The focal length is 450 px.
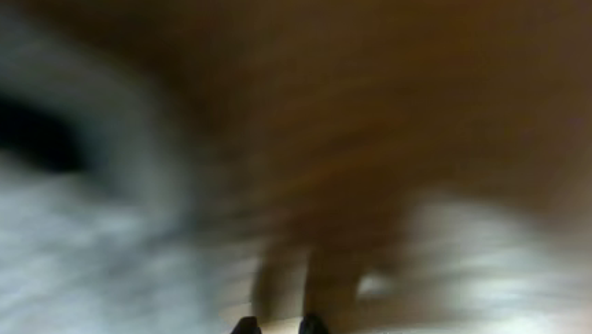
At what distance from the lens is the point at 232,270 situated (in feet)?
0.307

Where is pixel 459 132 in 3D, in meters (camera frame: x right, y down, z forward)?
(0.026, -0.005, 0.071)

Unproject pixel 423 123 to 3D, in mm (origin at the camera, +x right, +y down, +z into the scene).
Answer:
(20, -7, 72)

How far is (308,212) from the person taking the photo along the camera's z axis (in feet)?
0.275

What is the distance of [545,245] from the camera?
0.248 feet

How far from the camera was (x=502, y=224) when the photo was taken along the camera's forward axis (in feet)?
0.249

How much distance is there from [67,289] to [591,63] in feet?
0.383

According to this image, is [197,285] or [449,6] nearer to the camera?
[449,6]

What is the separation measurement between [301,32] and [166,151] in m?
0.035

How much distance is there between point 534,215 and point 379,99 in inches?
1.26

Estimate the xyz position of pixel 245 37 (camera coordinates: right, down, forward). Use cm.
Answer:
(-0.8, -2.1, 7.3)

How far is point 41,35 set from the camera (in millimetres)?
80

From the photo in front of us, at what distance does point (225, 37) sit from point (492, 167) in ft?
0.157

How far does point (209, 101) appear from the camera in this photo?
0.080 m

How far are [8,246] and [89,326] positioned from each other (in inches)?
1.13

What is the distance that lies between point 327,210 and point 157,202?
0.116 feet

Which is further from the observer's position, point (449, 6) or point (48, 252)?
point (48, 252)

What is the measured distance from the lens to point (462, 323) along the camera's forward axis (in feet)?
0.283

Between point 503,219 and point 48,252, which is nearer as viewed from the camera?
point 503,219

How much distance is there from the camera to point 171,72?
0.258 feet

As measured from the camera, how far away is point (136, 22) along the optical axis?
0.076 m
